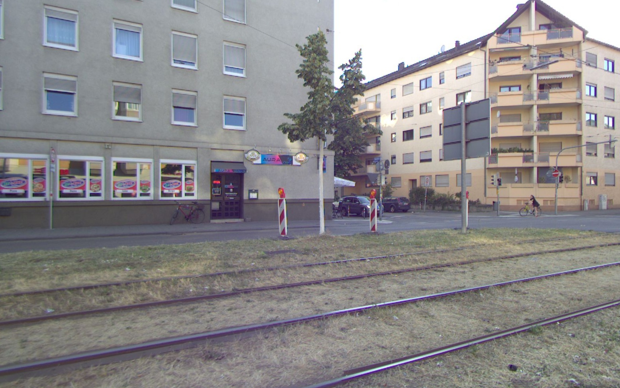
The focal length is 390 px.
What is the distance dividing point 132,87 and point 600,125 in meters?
41.9

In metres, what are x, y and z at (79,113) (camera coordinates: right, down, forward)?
(-9.92, -3.31, 17.42)

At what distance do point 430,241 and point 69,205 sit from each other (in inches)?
600

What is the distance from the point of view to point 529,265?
7.37 meters

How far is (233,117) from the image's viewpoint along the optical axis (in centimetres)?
2561

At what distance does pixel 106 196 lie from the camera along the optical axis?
59.0 ft

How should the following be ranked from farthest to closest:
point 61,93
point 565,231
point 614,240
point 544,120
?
1. point 544,120
2. point 61,93
3. point 565,231
4. point 614,240

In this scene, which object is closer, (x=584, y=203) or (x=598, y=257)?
(x=598, y=257)

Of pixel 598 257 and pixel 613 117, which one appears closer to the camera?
pixel 598 257

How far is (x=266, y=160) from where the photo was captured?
21.4 metres

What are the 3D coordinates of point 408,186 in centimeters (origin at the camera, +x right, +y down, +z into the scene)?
(1101, -78, 4332)

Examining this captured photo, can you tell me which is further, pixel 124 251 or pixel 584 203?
pixel 584 203

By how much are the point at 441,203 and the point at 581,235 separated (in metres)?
26.8

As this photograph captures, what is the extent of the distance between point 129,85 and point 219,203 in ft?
22.1

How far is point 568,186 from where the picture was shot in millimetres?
35009

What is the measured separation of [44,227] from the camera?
15.7 metres

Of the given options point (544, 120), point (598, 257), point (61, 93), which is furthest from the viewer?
point (544, 120)

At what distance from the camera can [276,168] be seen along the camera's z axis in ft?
71.6

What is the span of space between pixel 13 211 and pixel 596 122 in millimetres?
46028

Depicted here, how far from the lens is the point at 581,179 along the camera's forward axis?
119 ft

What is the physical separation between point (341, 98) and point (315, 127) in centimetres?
207

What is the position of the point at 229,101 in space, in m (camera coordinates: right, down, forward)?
(-4.16, -4.66, 20.62)

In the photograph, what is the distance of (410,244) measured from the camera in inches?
385
